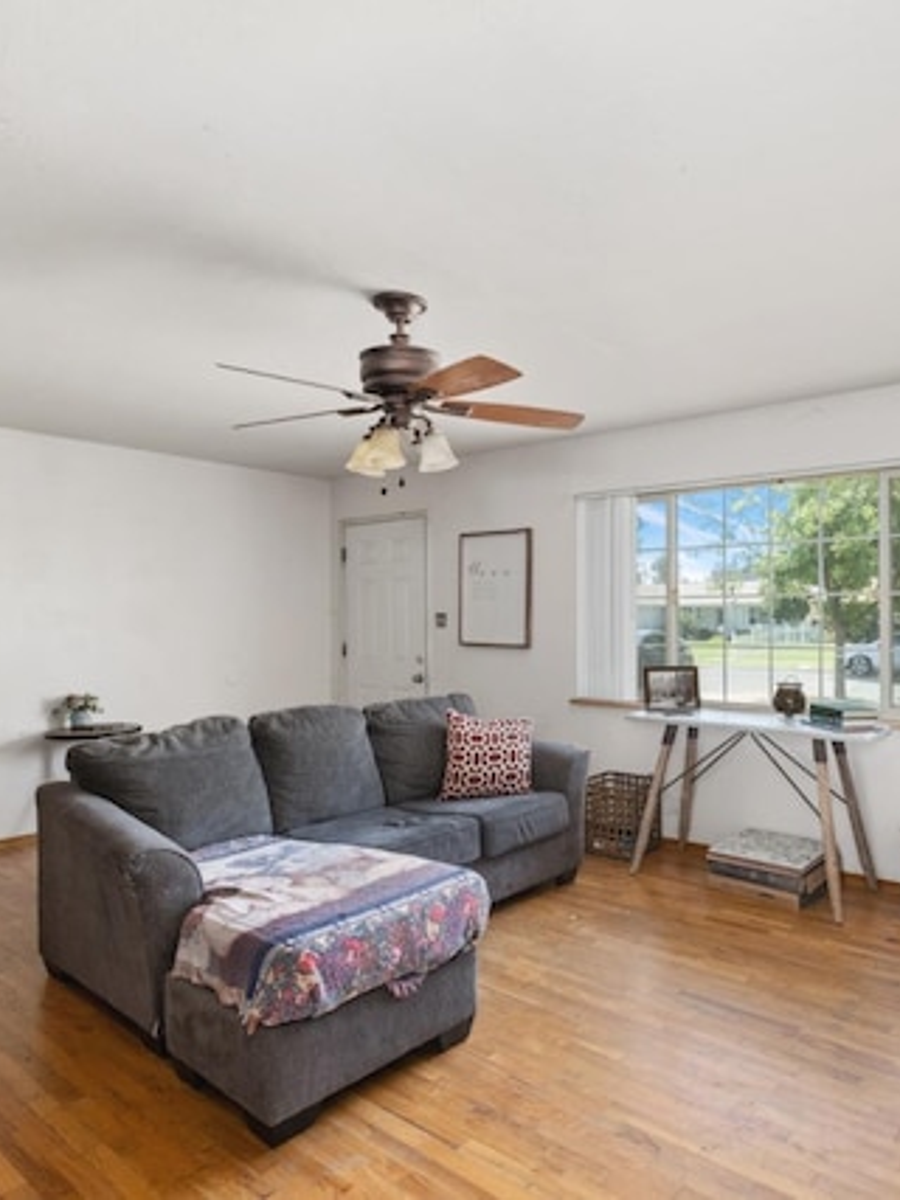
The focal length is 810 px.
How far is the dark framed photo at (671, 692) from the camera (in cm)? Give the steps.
Endpoints: (641, 689), (699, 689)
True size ≈ 30.2 cm
Apparent size = 699 − 641 = 58 px
Depth = focal length × true size ÷ apparent size = 810 × 30.2 ÷ 58 = 421.8 cm
